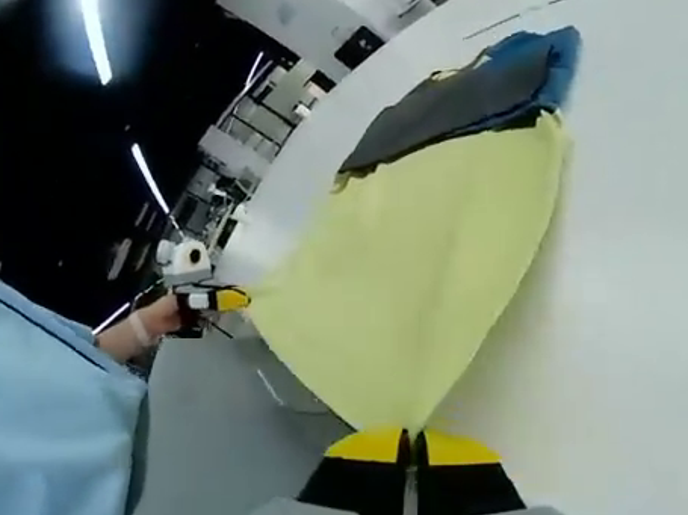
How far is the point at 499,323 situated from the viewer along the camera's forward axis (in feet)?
0.48

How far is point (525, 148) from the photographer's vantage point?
0.584 feet

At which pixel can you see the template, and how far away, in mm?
[474,95], 265 mm

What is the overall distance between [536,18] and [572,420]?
46.5 centimetres

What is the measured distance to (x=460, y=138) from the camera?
25.1 cm

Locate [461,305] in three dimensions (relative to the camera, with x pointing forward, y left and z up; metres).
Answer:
(0.159, -0.062, -0.026)

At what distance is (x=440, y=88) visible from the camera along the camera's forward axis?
347 mm

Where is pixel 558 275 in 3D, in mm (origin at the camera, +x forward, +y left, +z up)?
(130, -104, -8)

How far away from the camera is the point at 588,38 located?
182 mm

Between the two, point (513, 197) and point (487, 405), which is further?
point (513, 197)

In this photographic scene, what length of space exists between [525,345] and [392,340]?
0.08 meters

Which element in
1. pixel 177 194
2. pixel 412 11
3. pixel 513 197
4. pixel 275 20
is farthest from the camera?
pixel 177 194

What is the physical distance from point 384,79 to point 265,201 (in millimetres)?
600

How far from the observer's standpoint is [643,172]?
10.6 centimetres

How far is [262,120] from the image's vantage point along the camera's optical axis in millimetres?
5726

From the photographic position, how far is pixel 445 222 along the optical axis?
204 millimetres

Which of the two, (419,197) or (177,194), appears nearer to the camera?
(419,197)

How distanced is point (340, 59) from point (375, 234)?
283.0cm
